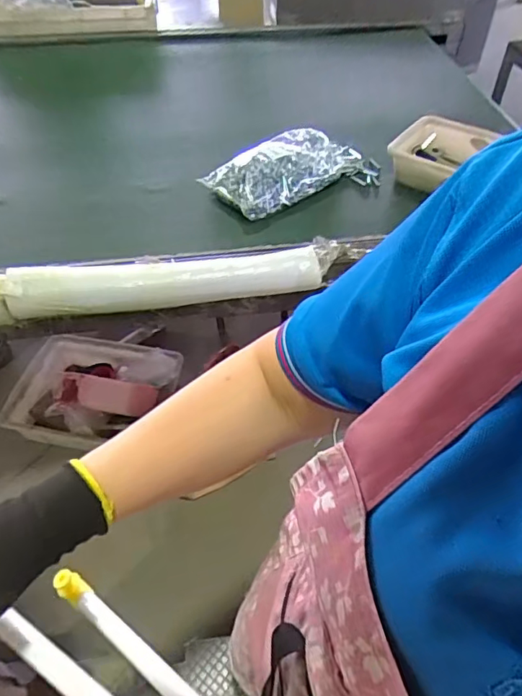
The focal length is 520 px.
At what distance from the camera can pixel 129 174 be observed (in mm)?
1078

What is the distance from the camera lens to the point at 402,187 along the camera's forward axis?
1099 mm

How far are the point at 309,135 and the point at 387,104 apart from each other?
0.779 m

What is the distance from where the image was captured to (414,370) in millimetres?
224

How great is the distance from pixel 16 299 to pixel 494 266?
0.762m

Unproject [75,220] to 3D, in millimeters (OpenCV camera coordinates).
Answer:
(-388, -268, 1098)

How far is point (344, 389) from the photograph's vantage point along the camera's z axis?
1.091 ft

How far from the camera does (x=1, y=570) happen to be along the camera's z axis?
1.005 feet

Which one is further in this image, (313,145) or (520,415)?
(313,145)

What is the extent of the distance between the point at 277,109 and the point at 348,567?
1.530 metres

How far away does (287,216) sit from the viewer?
985 mm

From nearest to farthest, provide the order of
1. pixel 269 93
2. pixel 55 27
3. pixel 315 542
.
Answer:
pixel 315 542
pixel 269 93
pixel 55 27

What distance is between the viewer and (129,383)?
1.619 meters

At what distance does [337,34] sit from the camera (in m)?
1.546

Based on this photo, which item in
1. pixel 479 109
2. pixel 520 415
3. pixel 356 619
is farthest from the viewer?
pixel 479 109

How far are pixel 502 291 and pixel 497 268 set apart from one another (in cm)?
1.9

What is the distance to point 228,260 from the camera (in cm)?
85.4

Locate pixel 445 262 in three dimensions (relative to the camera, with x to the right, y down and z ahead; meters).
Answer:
(0.089, -0.041, 0.245)

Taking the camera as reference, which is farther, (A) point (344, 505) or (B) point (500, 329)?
(A) point (344, 505)

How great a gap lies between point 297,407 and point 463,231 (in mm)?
197

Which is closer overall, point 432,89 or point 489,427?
point 489,427

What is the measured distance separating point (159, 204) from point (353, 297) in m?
0.889

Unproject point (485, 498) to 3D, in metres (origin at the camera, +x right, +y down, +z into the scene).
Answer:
(0.084, 0.056, 0.195)
